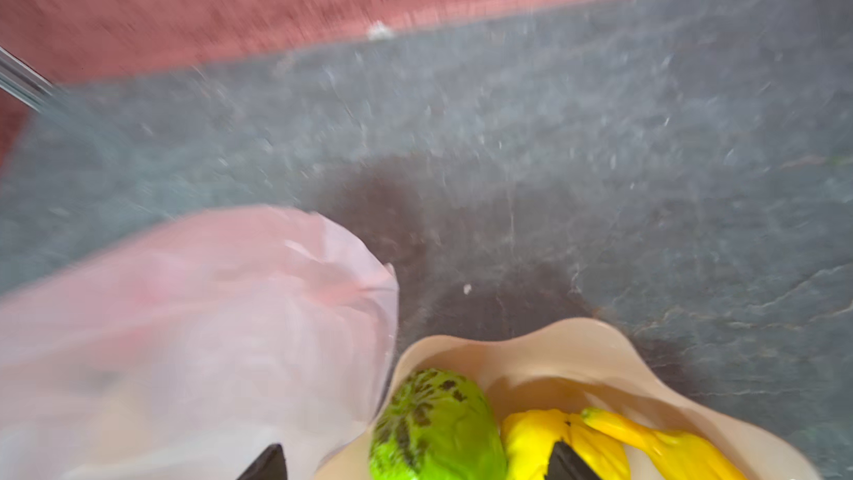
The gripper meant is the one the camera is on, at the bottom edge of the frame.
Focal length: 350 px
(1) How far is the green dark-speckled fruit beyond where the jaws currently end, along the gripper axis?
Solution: 36 mm
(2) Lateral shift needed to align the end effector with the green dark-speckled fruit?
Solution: right by 12 mm
